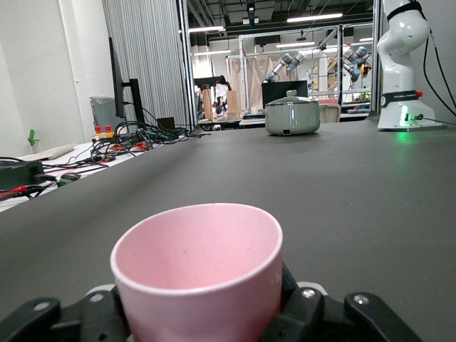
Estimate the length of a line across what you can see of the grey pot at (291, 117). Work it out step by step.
True size ≈ 23.4 cm
Edges: (265, 113), (319, 111)
Size in pixels = √((319 − 265)² + (113 − 111)²) = 54 px
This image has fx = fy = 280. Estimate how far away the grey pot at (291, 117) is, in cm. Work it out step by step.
Distance from the camera = focal length × true size ÷ size in pixels = 280 × 23.4 ÷ 54 = 121.3 cm
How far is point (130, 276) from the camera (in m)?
0.108
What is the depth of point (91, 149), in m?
1.331
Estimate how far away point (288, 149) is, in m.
0.849
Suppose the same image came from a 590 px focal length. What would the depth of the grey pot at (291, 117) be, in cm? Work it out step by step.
Distance from the camera = focal length × true size ÷ size in pixels = 590 × 23.4 ÷ 54 = 255.7 cm
